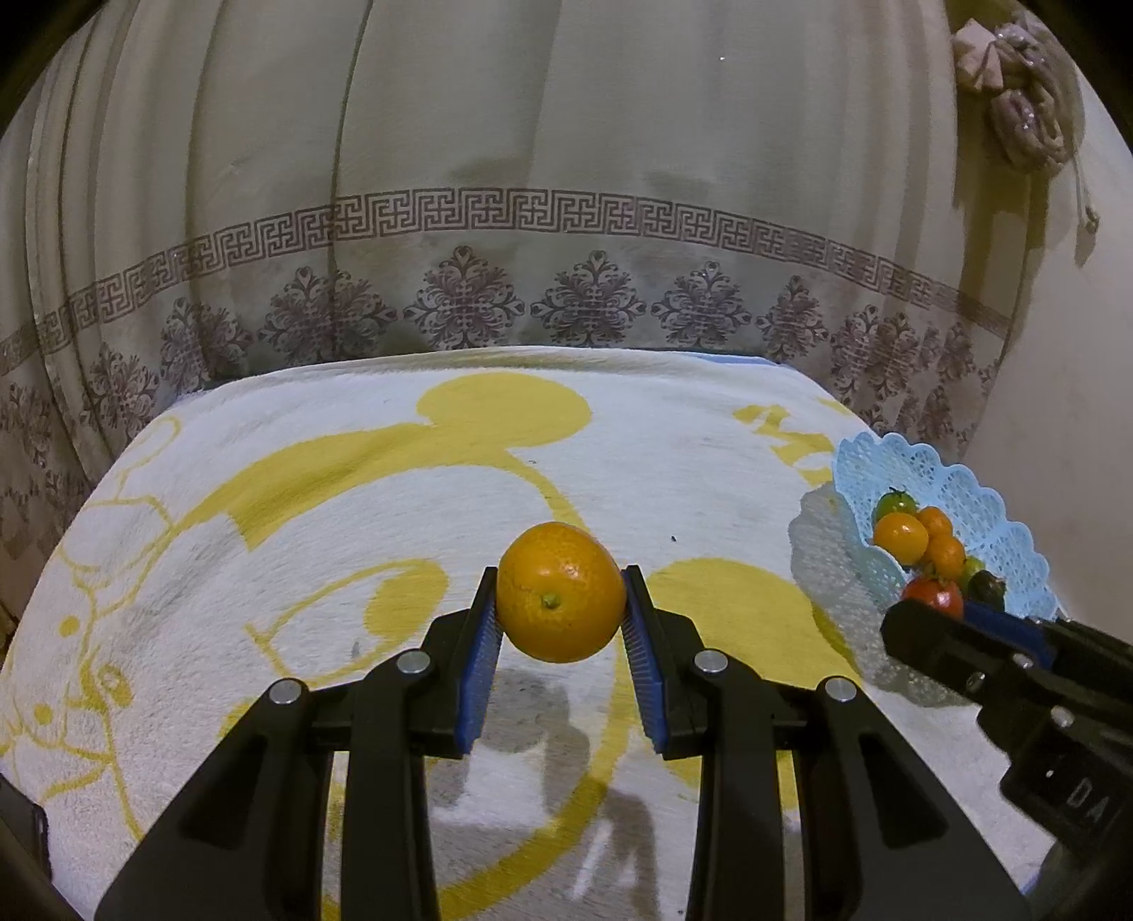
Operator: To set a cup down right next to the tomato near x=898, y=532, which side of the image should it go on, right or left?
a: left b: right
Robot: b
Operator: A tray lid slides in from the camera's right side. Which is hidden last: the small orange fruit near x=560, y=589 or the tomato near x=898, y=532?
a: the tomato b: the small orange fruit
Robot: b
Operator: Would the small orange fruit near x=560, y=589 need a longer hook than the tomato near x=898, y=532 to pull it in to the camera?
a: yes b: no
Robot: b
